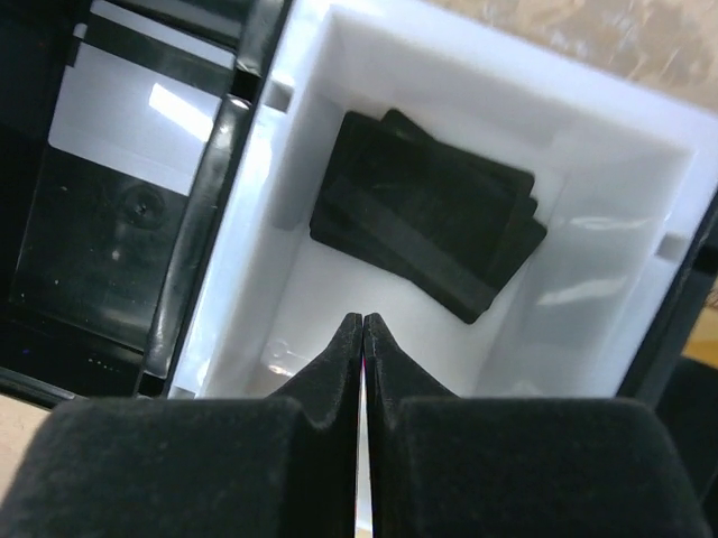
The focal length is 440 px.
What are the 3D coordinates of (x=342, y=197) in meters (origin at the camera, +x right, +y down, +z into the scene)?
(-0.010, -0.033, 0.186)

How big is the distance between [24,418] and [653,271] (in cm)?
27.5

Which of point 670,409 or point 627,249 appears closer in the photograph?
point 627,249

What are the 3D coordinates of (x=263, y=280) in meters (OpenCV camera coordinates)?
(-0.035, 0.002, 0.150)

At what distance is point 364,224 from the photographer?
0.19 m

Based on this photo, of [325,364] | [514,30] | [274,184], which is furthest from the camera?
[514,30]

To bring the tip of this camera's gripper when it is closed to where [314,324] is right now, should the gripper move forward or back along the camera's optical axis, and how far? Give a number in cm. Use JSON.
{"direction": "forward", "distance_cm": 5.0}

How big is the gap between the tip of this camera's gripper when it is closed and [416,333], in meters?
0.06

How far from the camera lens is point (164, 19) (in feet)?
0.58

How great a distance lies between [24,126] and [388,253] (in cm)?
16.1

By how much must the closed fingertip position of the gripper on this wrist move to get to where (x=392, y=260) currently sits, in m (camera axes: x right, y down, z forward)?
(0.012, -0.022, 0.041)

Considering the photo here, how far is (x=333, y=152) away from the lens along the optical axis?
0.18 m

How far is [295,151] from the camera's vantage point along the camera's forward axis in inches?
5.04

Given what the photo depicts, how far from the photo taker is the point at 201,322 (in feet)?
0.40

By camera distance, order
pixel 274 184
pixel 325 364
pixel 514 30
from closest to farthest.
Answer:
1. pixel 325 364
2. pixel 274 184
3. pixel 514 30

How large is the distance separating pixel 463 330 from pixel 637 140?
0.10m

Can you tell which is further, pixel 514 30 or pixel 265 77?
pixel 514 30

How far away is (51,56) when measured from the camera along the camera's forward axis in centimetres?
17.8

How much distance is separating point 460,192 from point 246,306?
0.10 meters

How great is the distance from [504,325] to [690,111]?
0.344 ft

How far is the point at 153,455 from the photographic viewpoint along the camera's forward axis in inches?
1.25

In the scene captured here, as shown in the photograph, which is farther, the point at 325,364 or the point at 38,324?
the point at 38,324

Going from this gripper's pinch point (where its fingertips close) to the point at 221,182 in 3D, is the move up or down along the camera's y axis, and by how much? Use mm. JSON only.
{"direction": "up", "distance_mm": 41}

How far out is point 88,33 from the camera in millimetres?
182

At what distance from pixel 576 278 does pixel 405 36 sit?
0.09 metres

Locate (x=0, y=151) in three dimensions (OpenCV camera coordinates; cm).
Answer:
(-14.8, -5.0, 17.5)

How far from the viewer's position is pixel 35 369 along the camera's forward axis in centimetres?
17.3
